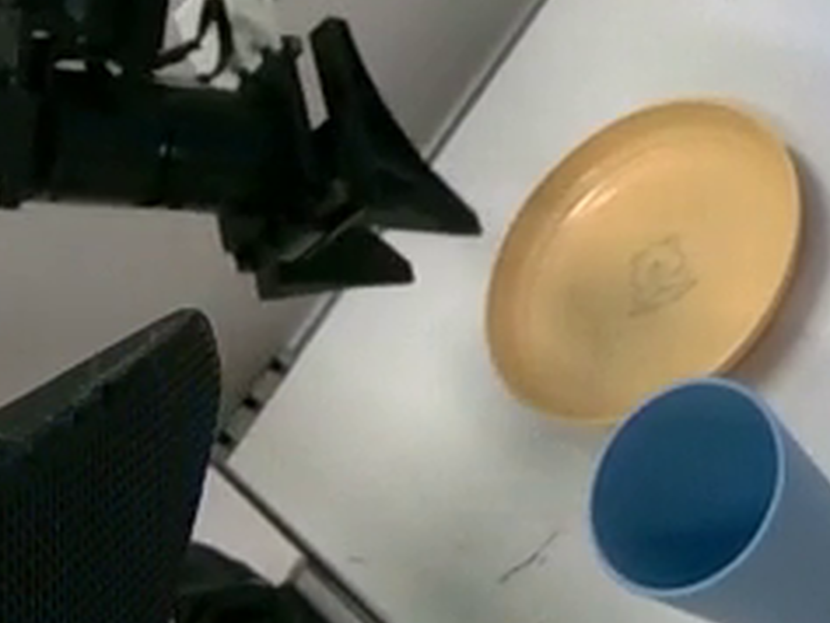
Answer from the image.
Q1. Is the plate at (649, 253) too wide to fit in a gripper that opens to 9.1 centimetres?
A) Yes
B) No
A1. A)

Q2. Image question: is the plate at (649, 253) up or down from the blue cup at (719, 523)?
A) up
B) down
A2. A)

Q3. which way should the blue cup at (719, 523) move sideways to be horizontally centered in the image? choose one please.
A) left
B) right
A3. A)

